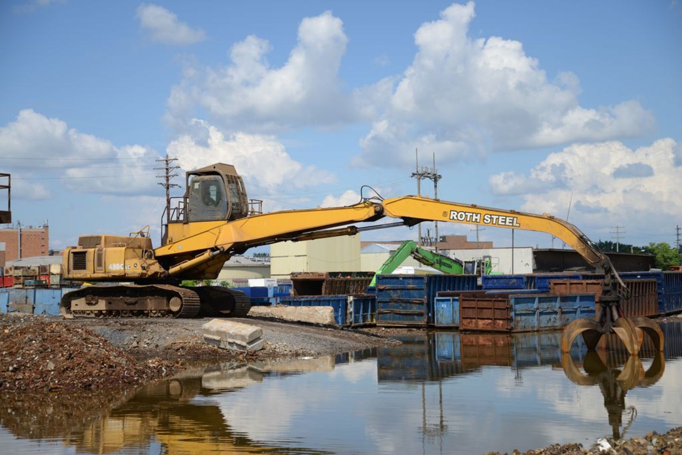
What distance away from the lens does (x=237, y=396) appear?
13398 mm

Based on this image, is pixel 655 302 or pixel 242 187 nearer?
pixel 242 187

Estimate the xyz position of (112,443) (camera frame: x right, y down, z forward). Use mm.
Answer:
(-3114, 2937, 10086)

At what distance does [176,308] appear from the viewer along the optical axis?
23.5 metres

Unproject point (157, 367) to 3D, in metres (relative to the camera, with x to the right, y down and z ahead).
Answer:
(-4.09, 3.12, 16.58)

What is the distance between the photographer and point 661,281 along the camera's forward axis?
112ft

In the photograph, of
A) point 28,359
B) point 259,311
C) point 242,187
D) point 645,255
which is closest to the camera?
point 28,359

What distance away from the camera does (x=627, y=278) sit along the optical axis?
34.4m

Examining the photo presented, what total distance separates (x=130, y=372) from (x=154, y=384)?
68 centimetres

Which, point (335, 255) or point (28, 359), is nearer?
point (28, 359)

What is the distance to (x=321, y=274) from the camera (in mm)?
33594

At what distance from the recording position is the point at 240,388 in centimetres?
1429

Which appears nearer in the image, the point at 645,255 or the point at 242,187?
the point at 242,187

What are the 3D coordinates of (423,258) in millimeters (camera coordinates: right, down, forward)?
(4612, 1753, 41594)

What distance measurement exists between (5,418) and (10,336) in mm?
4450

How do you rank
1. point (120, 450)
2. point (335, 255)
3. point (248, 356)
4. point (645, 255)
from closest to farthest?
point (120, 450) → point (248, 356) → point (645, 255) → point (335, 255)

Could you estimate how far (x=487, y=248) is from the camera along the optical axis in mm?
78375

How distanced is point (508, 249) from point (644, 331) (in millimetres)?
48419

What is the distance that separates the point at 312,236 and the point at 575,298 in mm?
11196

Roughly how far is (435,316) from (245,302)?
7415mm

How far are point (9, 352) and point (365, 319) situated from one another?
15730 mm

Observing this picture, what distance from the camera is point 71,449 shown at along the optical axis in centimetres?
973

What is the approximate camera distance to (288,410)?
12.0m
